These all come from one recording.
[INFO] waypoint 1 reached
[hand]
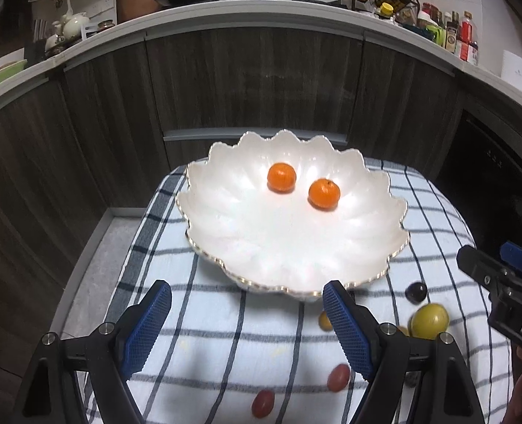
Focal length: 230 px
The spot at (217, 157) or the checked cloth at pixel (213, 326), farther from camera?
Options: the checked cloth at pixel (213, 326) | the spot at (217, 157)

the spot at (217, 157)

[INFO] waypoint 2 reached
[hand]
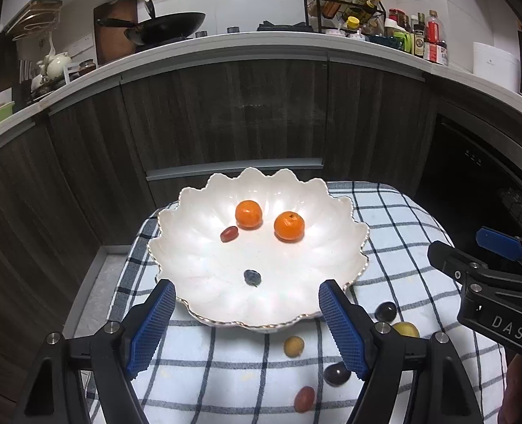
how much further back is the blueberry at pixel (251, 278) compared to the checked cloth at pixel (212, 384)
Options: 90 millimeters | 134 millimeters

90 millimeters

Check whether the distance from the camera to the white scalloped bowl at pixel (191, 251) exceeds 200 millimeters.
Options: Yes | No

Yes

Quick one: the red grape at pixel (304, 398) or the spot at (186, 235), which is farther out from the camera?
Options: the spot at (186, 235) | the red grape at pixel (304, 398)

the spot at (186, 235)

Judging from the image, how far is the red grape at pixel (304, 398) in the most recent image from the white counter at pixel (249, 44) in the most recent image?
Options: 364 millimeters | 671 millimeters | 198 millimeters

671 millimeters

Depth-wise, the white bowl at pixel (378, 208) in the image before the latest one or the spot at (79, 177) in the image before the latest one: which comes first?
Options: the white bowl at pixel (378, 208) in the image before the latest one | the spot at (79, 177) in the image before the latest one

the white bowl at pixel (378, 208) in the image before the latest one

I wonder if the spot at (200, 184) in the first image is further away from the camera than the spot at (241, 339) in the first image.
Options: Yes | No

Yes

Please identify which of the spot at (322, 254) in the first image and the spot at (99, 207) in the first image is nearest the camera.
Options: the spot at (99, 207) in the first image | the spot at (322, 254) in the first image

the spot at (322, 254) in the first image

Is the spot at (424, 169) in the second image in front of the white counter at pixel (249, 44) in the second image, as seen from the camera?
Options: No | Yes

No

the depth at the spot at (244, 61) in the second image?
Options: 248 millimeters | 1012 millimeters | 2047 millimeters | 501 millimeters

501 millimeters

